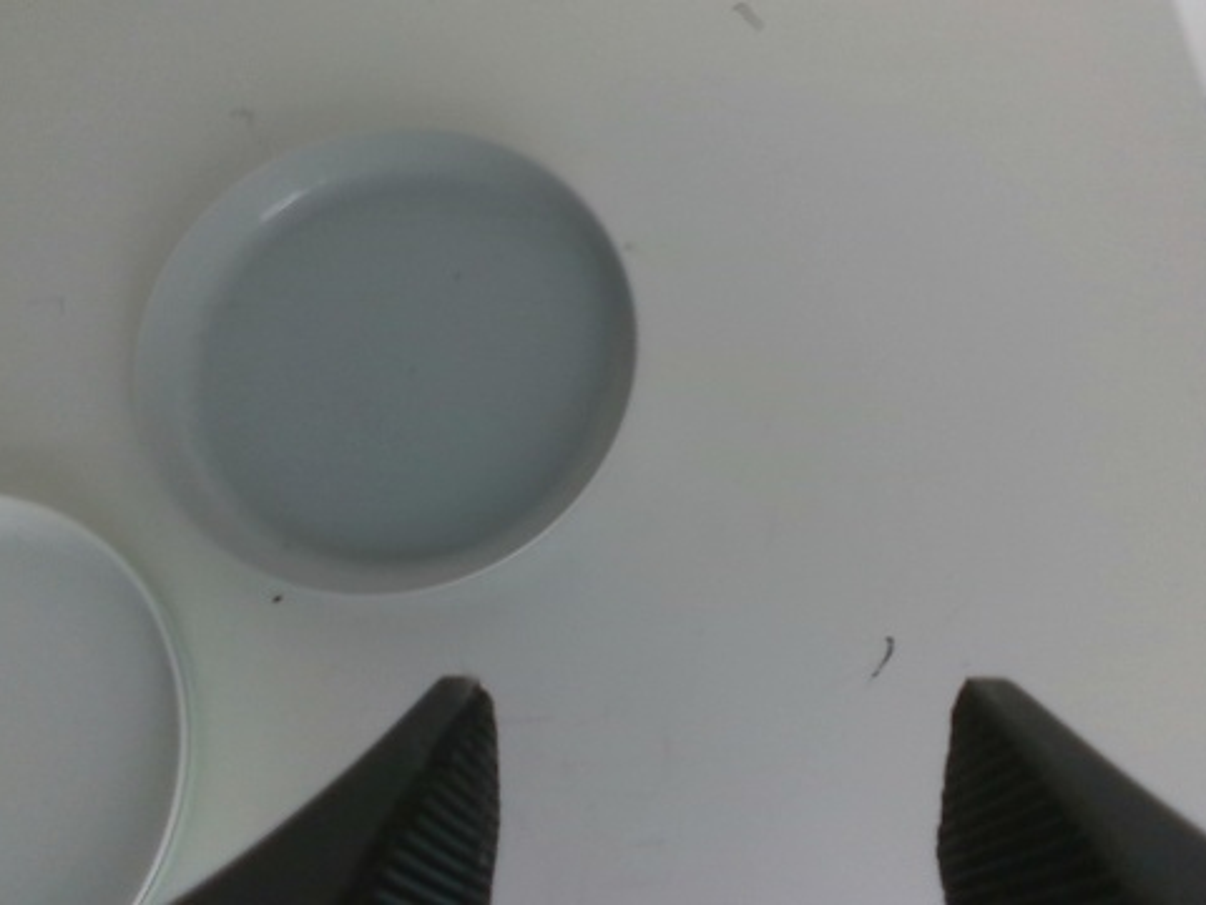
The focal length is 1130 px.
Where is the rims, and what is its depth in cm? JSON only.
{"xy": [385, 360], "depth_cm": 43.1}
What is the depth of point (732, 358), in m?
0.419
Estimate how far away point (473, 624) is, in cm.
40.2
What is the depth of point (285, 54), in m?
0.475
